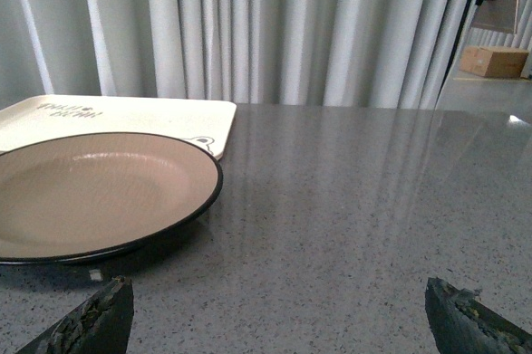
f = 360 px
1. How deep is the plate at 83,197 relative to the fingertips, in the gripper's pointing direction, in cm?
21.5 cm.
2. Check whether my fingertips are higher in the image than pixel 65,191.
No.
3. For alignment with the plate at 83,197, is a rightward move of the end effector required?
No.
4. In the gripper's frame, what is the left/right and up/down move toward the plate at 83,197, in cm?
Left 15.5 cm and down 8.9 cm.
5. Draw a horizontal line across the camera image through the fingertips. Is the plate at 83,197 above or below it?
Above.
